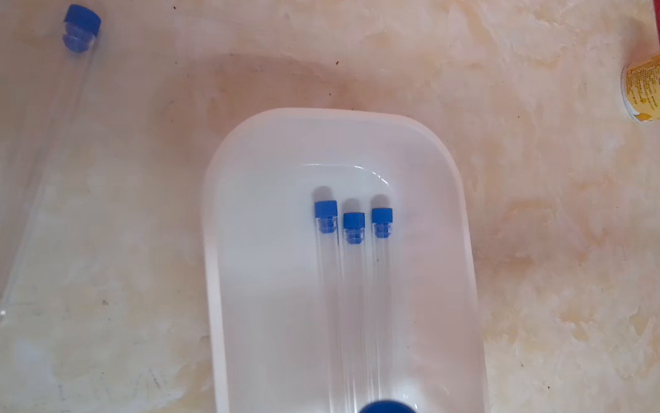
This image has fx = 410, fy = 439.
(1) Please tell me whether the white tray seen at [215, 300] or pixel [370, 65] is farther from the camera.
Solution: Probably pixel [370, 65].
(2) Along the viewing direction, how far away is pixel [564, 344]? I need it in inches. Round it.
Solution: Roughly 15 in.
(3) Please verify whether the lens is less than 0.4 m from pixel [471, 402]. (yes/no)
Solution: yes
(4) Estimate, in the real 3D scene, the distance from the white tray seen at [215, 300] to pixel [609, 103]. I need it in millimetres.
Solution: Around 498 mm, point to point.
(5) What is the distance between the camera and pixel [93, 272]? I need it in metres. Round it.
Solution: Looks like 0.24 m.
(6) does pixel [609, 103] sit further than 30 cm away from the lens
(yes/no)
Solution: yes
